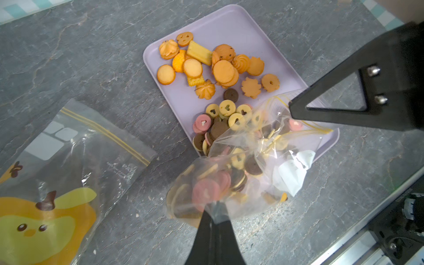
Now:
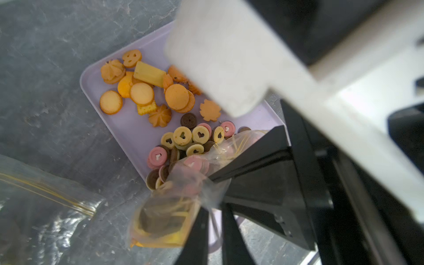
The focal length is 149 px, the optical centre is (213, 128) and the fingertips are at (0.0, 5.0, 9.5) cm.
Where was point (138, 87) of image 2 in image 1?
[190, 62]
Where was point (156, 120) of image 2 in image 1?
[202, 92]
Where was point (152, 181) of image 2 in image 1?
[198, 144]
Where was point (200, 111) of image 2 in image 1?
[242, 88]
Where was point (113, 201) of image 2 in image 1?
[163, 156]
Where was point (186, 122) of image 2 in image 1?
[229, 96]
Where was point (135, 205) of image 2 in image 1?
[181, 163]
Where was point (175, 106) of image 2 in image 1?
[222, 80]
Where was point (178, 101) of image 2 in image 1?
[225, 75]
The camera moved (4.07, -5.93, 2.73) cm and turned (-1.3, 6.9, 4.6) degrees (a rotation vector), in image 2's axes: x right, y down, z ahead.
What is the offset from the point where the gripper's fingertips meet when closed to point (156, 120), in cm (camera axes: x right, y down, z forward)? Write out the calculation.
Match in image 1: (202, 92)
Lens distortion: small, but non-square pixels can throw off triangulation
Depth by eye ≈ 27.4 cm
Right of the camera ≈ -10.7 cm
Down from the camera ≈ -1.4 cm
From the fingertips = (right, down, depth) - fingertips = (-10.7, -1.4, 27.4) - (0.0, 5.0, 9.5) = (-10.7, -6.4, 17.9) cm
Would the fingertips close on that exact spot? no
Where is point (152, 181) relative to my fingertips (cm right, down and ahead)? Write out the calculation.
Match in image 1: (198, 144)
Lens distortion: small
Without the rotation = (198, 144) rotated by (1.3, -6.9, -4.6) degrees = (181, 143)
Parallax in y = 143 - 181 = -38 px
Pixels from centre = 143 - 128 = 15 px
Depth = (focal length * move down - pixels from centre * move ahead) / parallax = (149 * (-5.93) - 15 * 2.73) / (-38) = (-883.57 - 40.95) / (-38) = -924.52 / (-38) = 24.3 cm
Right of the camera ≈ -10.0 cm
Down from the camera ≈ 8.2 cm
From the fingertips = (right, down, depth) - fingertips = (-10.0, 8.2, 24.3) - (0.0, 5.0, 9.5) = (-10.0, 3.2, 14.8) cm
Would the fingertips close on that exact spot? no
